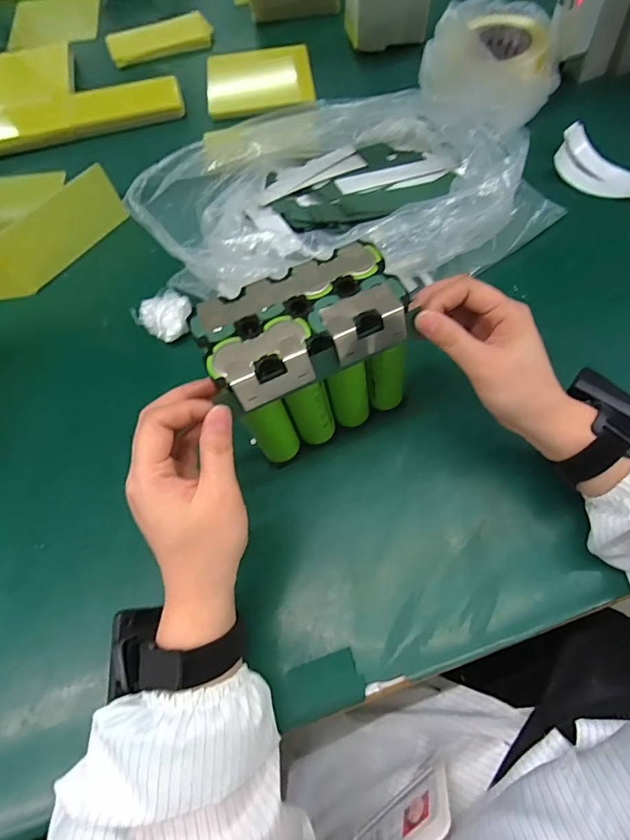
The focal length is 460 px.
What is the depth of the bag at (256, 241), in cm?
47.0
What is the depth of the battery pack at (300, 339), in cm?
35.8
